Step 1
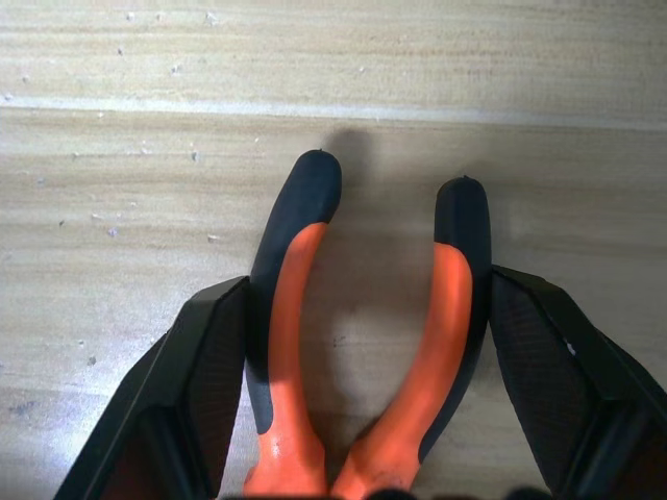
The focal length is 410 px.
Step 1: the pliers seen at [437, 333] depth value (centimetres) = 9
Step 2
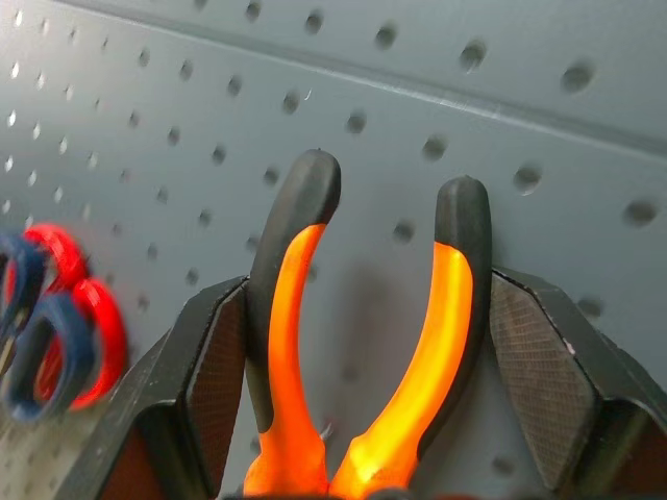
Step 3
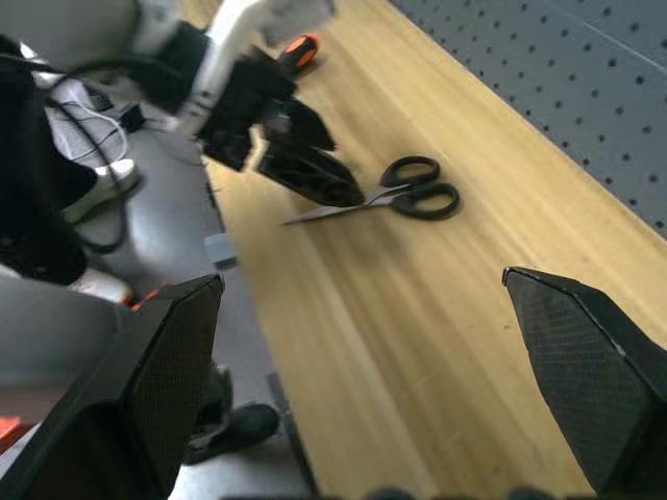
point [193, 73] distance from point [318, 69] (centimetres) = 24
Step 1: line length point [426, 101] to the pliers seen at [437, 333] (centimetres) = 6
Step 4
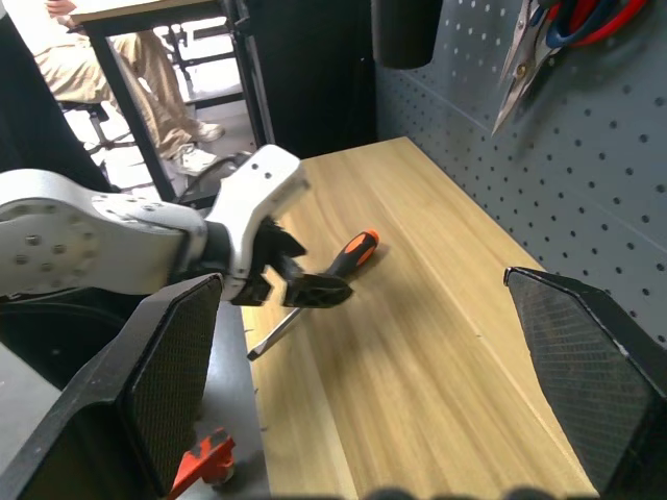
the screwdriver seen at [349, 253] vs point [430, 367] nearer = point [430, 367]
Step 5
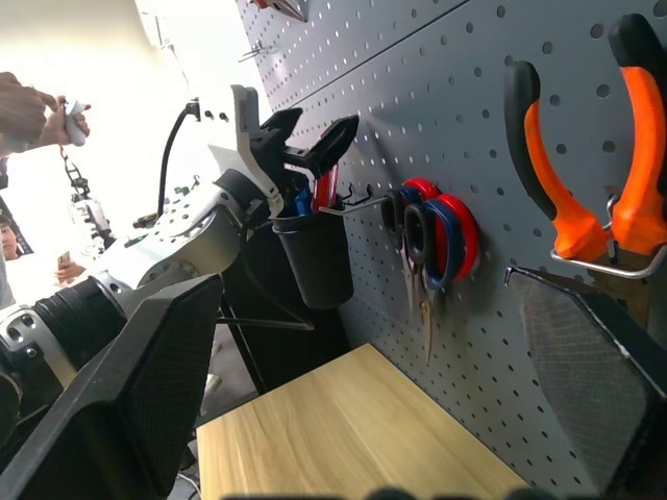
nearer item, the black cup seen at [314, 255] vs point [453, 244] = point [453, 244]
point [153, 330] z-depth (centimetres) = 7
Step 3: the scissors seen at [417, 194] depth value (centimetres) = 31
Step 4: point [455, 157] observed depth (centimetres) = 49
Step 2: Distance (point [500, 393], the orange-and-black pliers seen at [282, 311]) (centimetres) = 6
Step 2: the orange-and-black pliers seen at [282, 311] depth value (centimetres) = 9
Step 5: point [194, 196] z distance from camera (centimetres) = 31
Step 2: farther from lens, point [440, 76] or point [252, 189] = point [252, 189]
